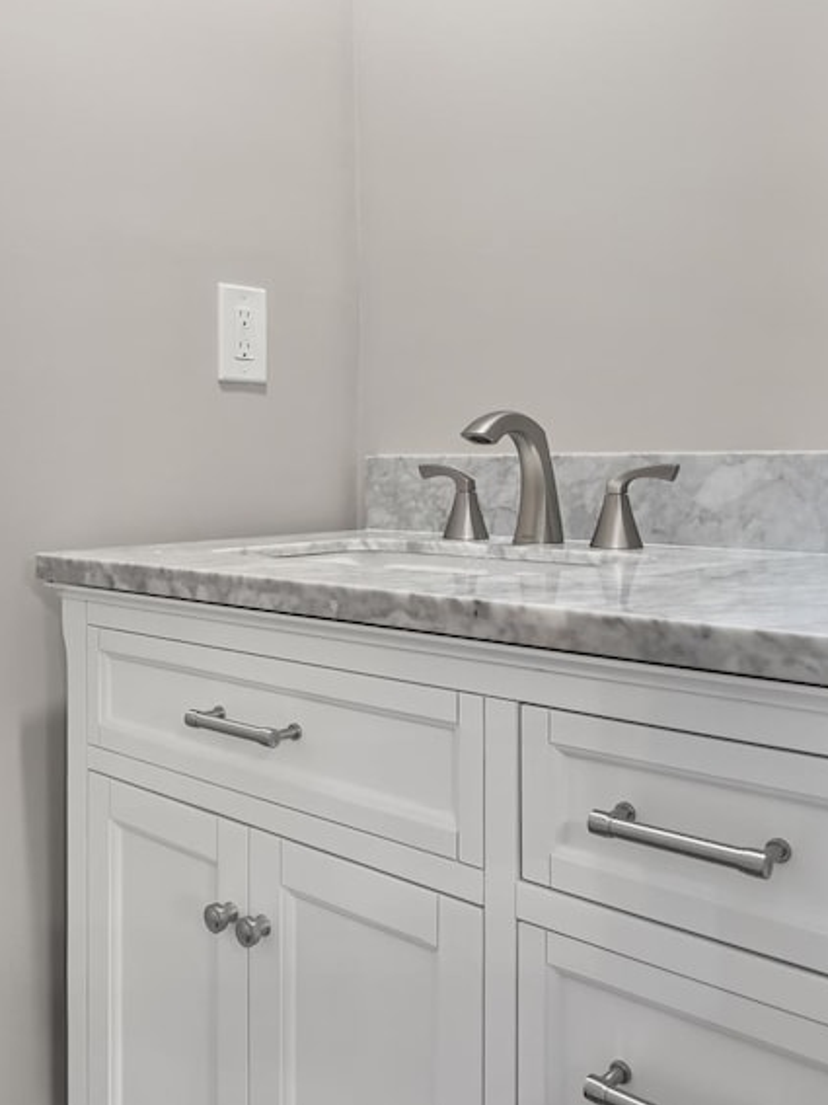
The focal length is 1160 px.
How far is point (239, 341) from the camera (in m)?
1.453
